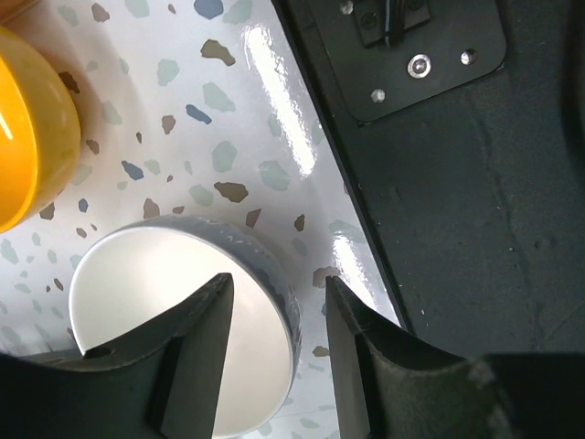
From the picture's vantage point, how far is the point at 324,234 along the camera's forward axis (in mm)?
203

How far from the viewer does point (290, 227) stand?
206 millimetres

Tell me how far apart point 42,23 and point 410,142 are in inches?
8.44

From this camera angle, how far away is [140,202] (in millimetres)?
224

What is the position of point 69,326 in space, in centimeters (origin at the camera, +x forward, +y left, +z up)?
(27.6, 18.0, -8.1)

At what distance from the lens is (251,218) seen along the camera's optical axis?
0.210 m

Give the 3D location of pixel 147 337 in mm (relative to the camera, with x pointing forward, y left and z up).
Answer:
(81, 35, -27)

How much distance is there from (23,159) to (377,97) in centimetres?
19.7

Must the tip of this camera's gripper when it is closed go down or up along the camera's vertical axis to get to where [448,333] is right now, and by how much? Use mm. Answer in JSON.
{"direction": "down", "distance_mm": 39}

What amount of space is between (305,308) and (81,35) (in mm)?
203

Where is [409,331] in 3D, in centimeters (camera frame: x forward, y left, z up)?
(20.9, -6.5, -6.4)

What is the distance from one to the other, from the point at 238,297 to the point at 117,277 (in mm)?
64

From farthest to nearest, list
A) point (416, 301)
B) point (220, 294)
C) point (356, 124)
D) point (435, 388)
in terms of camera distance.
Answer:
point (416, 301)
point (356, 124)
point (220, 294)
point (435, 388)

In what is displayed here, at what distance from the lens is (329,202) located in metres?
0.196

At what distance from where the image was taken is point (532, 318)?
18.6 cm

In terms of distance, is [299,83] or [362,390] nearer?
[362,390]

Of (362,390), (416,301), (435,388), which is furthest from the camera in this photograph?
(416,301)

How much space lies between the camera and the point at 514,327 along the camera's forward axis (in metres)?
0.190

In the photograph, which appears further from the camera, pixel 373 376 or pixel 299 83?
pixel 299 83

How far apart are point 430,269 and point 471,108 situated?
3.29 inches

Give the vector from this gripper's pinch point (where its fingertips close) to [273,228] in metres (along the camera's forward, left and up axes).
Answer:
(0.060, 0.006, 0.021)

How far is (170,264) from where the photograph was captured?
0.197m

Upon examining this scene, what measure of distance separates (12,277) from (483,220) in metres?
0.331

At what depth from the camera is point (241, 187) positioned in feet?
0.672

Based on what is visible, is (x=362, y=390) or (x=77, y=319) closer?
(x=362, y=390)

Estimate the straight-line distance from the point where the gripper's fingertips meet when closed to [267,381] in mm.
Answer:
64

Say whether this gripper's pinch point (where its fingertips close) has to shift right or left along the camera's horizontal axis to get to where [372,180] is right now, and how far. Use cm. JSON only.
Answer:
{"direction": "right", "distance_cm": 4.6}
